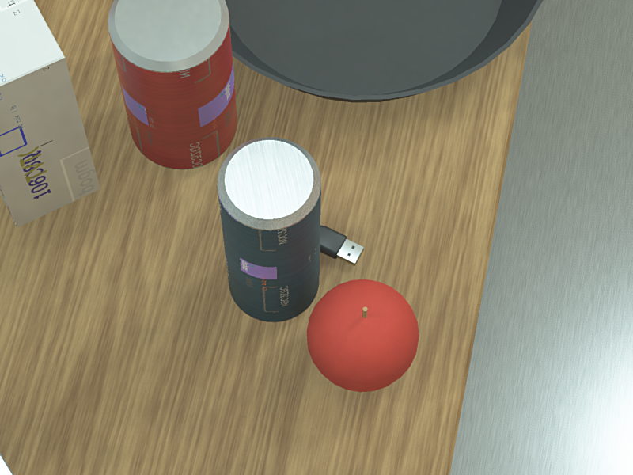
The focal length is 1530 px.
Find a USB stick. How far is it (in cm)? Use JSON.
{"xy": [339, 246], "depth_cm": 90.0}
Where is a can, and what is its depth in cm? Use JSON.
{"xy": [176, 77], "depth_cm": 82.8}
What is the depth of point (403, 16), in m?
0.973
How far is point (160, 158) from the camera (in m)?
0.917
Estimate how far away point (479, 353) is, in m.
1.873
